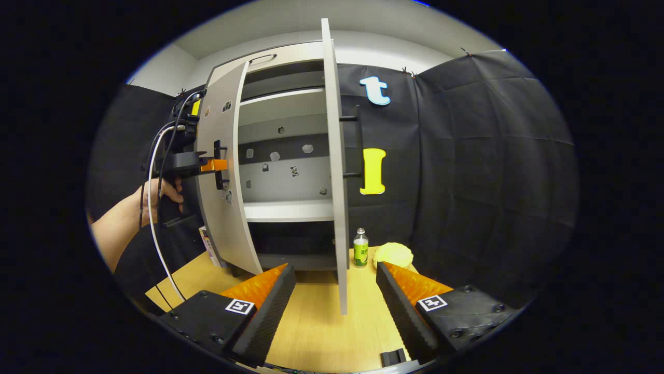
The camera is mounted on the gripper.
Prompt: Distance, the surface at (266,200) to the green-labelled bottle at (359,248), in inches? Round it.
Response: around 20 inches

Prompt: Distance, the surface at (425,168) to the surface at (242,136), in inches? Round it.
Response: around 41 inches

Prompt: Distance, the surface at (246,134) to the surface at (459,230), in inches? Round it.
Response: around 50 inches

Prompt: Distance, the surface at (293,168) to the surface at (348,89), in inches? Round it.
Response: around 24 inches

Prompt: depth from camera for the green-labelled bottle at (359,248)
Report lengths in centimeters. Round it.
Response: around 65 centimeters

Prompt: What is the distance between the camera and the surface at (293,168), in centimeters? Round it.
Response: around 77 centimeters

